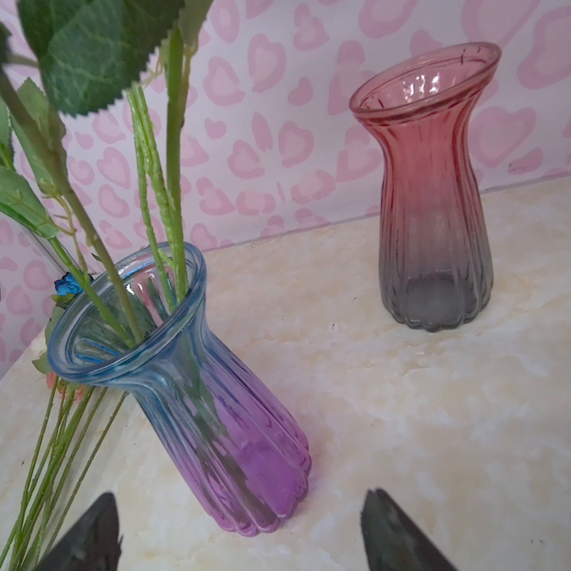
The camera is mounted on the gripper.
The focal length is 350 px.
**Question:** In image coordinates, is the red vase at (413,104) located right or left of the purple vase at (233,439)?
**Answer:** right

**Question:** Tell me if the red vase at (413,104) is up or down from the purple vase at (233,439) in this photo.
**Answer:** up

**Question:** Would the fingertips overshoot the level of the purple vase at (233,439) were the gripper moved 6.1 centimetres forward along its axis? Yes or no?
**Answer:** no

